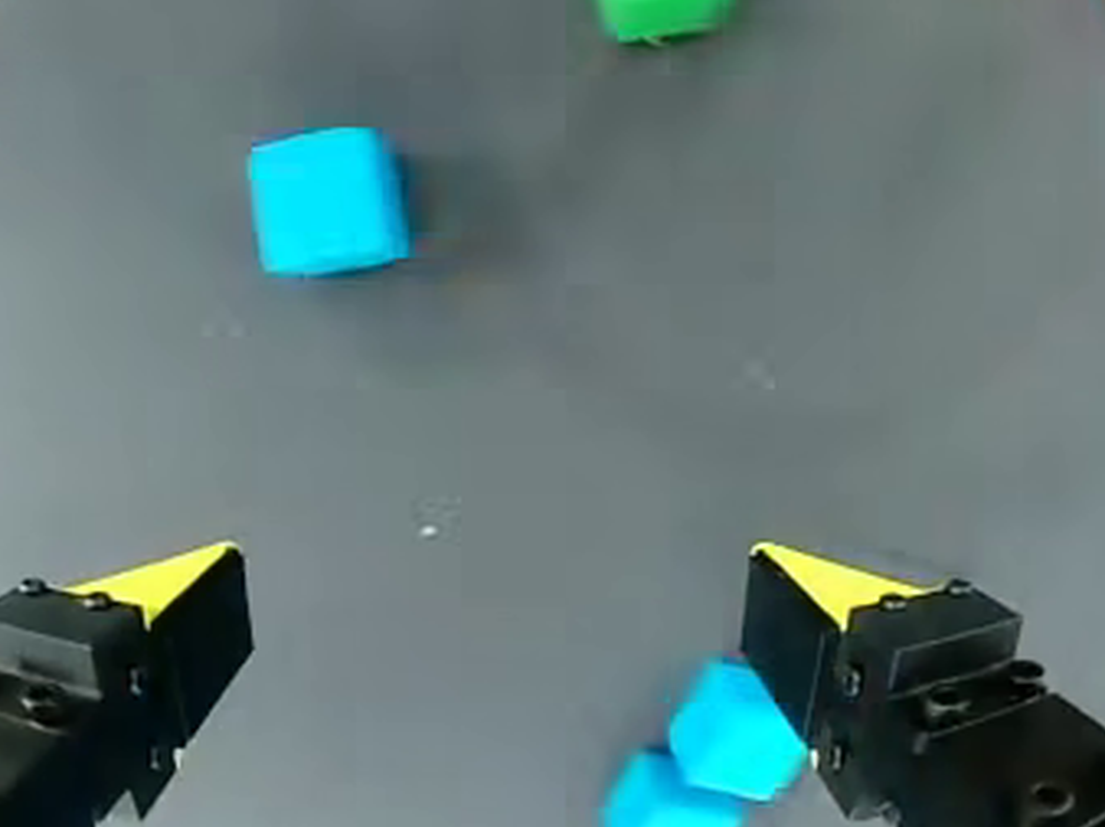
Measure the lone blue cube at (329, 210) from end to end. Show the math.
Actual size ≈ 3.3 cm
Opposite edges: (320, 129), (336, 272)
Size in pixels = √((336 − 320)² + (272 − 129)²) = 144 px
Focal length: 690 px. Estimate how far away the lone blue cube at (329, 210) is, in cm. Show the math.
Distance from the camera = focal length × actual size / size in pixels = 690 × 3.3 / 144 = 15.8 cm
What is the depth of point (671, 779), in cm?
16.7
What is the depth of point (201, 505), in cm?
18.3
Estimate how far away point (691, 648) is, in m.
0.181
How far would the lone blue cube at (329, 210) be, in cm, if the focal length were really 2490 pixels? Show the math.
Distance from the camera = focal length × actual size / size in pixels = 2490 × 3.3 / 144 = 57.1 cm
